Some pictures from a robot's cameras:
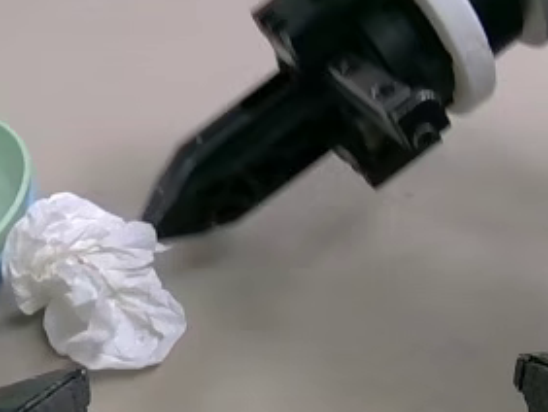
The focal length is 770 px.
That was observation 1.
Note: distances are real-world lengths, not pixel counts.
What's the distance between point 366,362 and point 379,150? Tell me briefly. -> Roughly 6.6cm in a straight line.
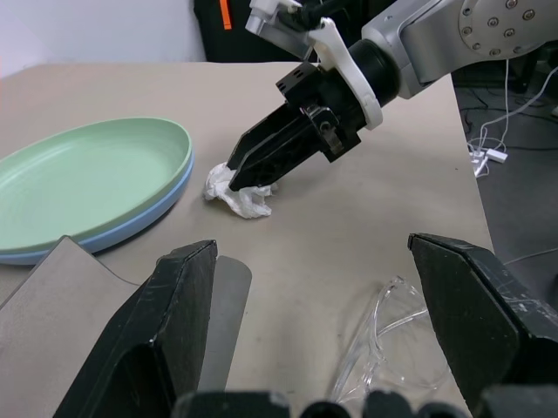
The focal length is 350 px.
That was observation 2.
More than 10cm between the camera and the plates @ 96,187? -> yes
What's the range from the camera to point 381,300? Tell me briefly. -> About 19.5cm from the camera.
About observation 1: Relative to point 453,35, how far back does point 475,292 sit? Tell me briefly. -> Just about 4.1cm.
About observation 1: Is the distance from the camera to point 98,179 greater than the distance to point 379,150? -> yes
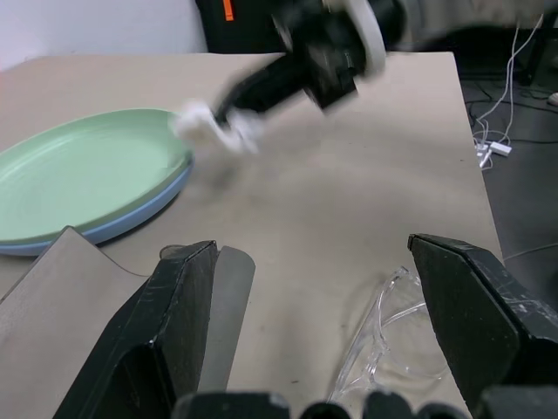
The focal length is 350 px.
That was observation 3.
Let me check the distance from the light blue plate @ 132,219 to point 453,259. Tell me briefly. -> About 21.1cm, straight-line.
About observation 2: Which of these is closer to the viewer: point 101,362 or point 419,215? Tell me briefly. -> That's point 101,362.
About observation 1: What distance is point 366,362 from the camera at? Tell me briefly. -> 23.7cm or so.
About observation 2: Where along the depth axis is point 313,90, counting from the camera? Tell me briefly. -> Roughly 21.5cm.
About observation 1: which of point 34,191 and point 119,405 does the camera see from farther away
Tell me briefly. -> Point 34,191 is the more distant one.
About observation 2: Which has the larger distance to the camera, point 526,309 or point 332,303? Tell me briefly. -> Point 332,303, I'd say.
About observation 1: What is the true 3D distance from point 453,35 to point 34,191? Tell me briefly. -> Best guess: 16.7cm.
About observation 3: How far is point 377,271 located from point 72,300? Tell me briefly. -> ~17.1cm
